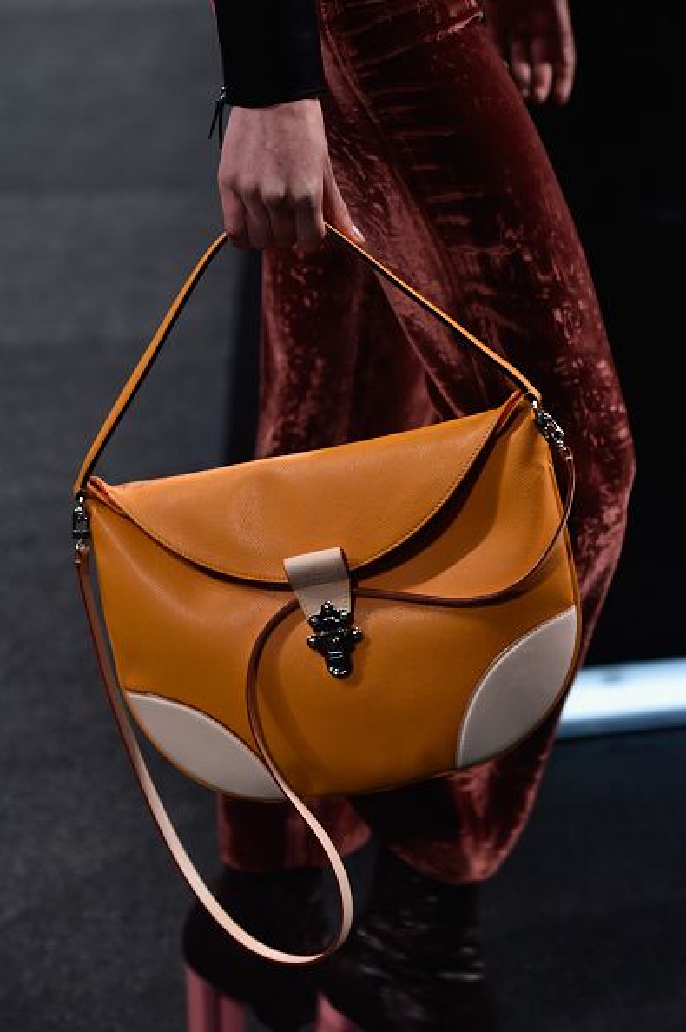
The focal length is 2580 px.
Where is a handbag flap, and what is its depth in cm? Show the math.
Pixel: (306, 499)
Edge pixels: (91, 496), (521, 398)
Apparent size = sqrt((521 - 91)**2 + (496 - 398)**2) = 441 px
Physical size ~ 31.4 cm
Distance = focal length * physical size / apparent size = 2580 * 31.4 / 441 = 183.7 cm
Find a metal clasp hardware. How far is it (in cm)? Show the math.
Pixel: (334, 638)
Edge pixels: (327, 602), (343, 676)
Apparent size = sqrt((343 - 327)**2 + (676 - 602)**2) = 76 px
Physical size ~ 5.4 cm
Distance = focal length * physical size / apparent size = 2580 * 5.4 / 76 = 183.3 cm
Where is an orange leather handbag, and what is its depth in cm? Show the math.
Pixel: (334, 603)
Edge pixels: (110, 692), (568, 509)
Apparent size = sqrt((568 - 110)**2 + (692 - 509)**2) = 493 px
Physical size ~ 35.2 cm
Distance = focal length * physical size / apparent size = 2580 * 35.2 / 493 = 184.2 cm
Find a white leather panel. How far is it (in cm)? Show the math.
Pixel: (518, 688)
Edge pixels: (459, 767), (575, 608)
Apparent size = sqrt((575 - 459)**2 + (767 - 608)**2) = 197 px
Physical size ~ 14.2 cm
Distance = focal length * physical size / apparent size = 2580 * 14.2 / 197 = 186.0 cm
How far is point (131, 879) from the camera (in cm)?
247.4
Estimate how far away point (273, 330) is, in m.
2.150
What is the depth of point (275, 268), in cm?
211.8
